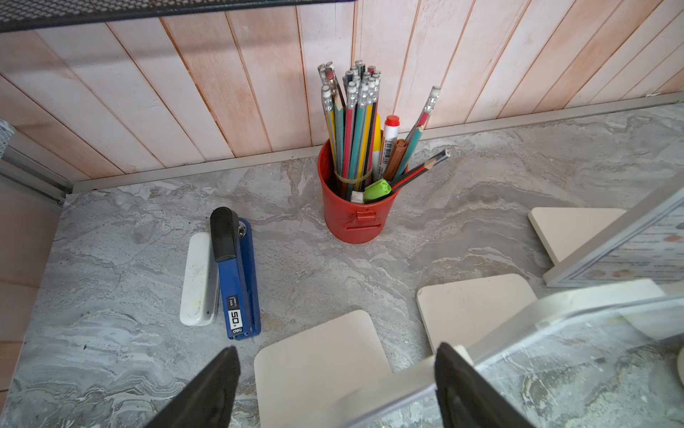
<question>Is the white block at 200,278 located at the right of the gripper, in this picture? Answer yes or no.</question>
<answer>no</answer>
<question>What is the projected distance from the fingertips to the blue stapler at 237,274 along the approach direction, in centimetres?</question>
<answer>15.8 centimetres</answer>
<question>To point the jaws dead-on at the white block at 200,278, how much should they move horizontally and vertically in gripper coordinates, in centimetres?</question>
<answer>16.0 centimetres to the left, then 9.7 centimetres down</answer>
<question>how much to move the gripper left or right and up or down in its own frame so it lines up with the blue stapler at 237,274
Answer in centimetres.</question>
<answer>11.4 centimetres to the left, then 9.1 centimetres down</answer>
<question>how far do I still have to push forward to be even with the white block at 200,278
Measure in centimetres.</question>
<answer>16.0 centimetres</answer>
